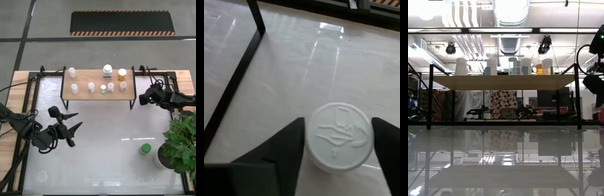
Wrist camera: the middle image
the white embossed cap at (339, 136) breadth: 1.5 in
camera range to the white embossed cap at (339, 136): 3.7 in
